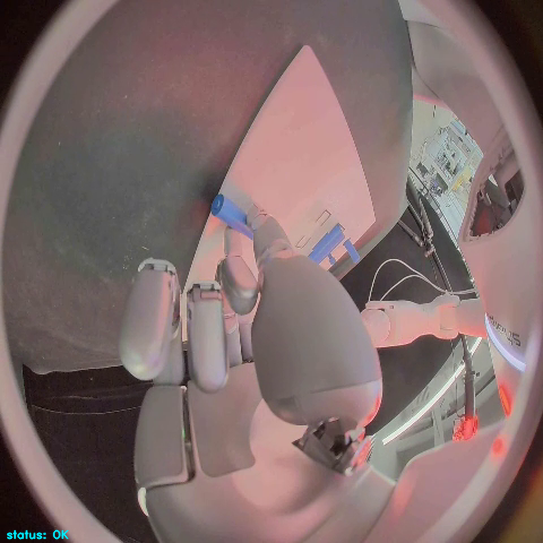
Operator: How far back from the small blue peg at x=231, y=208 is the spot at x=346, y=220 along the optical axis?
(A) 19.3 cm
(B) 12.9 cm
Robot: (B) 12.9 cm
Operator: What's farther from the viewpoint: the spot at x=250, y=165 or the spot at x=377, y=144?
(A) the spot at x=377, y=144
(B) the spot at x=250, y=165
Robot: (A) the spot at x=377, y=144
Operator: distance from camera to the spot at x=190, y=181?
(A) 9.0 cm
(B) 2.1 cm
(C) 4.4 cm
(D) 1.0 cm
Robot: (A) 9.0 cm
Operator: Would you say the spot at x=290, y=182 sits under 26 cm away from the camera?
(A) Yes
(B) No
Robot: (A) Yes
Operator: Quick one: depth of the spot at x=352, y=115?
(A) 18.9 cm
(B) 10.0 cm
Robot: (B) 10.0 cm
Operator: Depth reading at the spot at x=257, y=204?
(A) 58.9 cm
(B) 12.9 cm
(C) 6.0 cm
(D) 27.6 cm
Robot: (B) 12.9 cm
